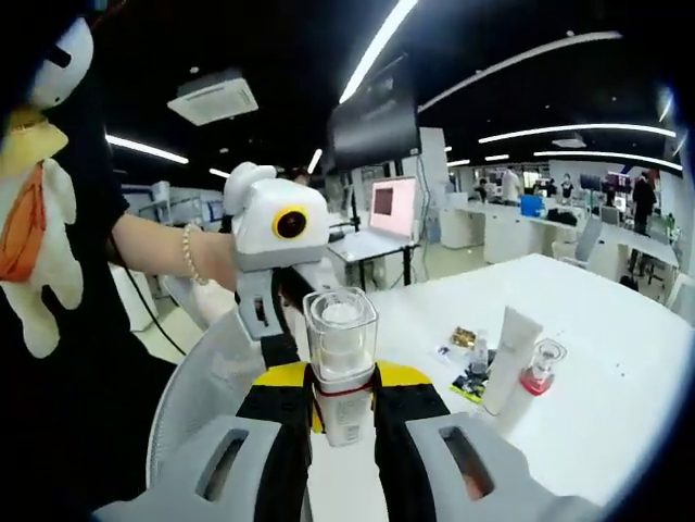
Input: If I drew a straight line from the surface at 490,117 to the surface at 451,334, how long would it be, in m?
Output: Just about 4.918 m.
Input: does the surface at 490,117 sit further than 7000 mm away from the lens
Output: no
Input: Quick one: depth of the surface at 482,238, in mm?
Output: The depth is 3561 mm.
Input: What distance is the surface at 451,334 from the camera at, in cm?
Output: It's roughly 47.7 cm from the lens.
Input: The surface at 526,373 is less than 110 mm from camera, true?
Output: no
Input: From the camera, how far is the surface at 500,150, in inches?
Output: About 167.7 in.
